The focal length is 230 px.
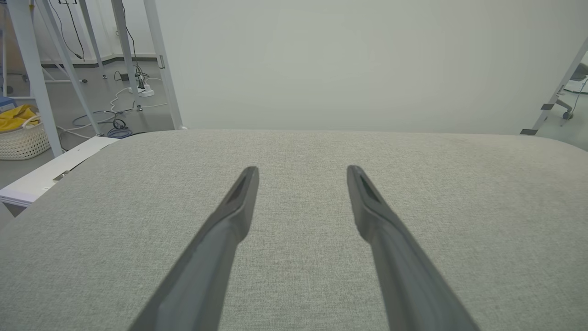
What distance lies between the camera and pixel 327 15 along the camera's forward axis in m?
0.548

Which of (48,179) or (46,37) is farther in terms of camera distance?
(46,37)

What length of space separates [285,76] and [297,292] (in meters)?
0.561

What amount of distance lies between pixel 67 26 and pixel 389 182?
304.2 centimetres

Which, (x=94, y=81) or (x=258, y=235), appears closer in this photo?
(x=258, y=235)

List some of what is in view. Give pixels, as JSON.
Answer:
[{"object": "basket", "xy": [20, 135]}]

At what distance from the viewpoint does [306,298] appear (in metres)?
0.190

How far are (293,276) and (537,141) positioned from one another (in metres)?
0.646

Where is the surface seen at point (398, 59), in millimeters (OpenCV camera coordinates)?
(290, -270, 606)

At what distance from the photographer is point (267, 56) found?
0.603 m

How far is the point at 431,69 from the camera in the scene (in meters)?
0.620

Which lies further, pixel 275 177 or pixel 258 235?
pixel 275 177

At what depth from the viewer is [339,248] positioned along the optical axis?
228 mm

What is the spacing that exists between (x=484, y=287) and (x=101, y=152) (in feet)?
1.928

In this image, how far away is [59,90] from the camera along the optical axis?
1800mm

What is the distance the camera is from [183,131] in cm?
46.2

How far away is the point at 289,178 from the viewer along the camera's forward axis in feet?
1.034

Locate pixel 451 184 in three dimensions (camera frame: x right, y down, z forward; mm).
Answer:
(229, 38, 316)
